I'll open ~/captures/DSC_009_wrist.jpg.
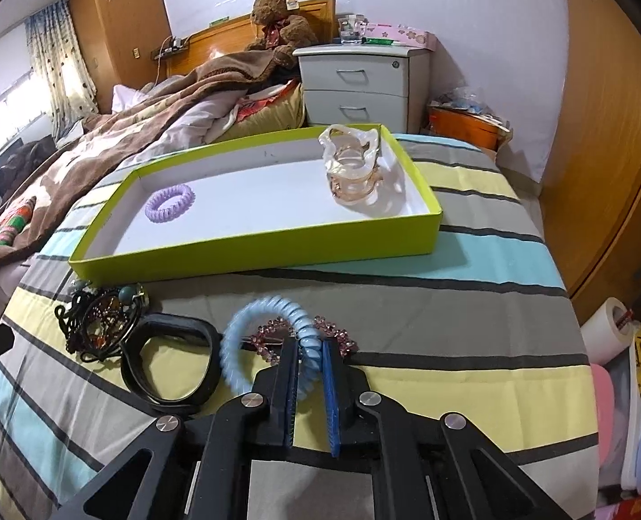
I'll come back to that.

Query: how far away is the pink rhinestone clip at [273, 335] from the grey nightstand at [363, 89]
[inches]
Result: Looks like 35.4 inches.
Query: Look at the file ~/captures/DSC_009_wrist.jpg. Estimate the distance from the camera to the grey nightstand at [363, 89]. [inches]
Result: About 30.6 inches.
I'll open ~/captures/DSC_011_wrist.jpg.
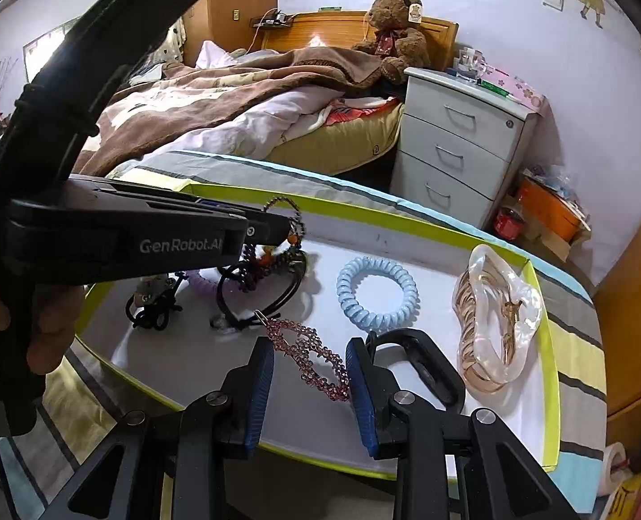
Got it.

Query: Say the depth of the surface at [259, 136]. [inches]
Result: Its depth is about 21.8 inches.
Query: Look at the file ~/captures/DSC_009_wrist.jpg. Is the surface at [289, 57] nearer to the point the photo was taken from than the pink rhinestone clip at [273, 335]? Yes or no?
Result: No
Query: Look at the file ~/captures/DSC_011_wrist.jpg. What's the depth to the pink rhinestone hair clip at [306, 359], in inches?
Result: That's 5.2 inches.
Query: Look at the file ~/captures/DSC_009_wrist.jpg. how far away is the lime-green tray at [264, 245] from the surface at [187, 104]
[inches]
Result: They're about 30.5 inches apart.
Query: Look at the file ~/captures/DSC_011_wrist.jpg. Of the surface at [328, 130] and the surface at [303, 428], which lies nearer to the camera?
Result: The surface at [303, 428] is closer.
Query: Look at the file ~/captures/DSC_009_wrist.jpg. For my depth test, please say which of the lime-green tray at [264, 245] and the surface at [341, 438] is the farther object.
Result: The lime-green tray at [264, 245] is farther.
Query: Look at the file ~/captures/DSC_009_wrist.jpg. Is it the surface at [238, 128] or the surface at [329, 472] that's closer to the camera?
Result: The surface at [329, 472].
